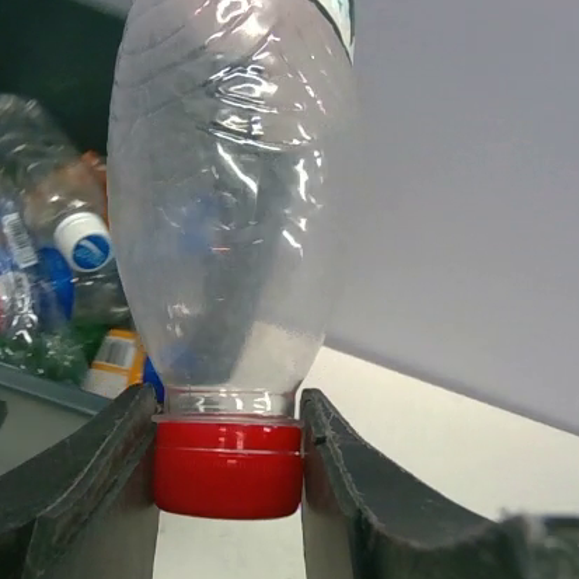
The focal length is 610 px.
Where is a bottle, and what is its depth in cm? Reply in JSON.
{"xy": [233, 90], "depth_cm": 11.5}
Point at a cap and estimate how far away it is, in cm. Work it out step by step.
Location: (225, 463)
Edge pixels: (227, 517), (228, 422)
Span in the image = √((228 − 227)² + (517 − 422)²) = 95 px
Physical span ≈ 1.8 cm
Depth = focal length × physical span ÷ span in the image = 610 × 1.8 ÷ 95 = 11.6 cm
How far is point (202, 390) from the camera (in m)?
0.122
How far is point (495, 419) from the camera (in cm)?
78.0
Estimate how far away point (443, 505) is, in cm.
7.7
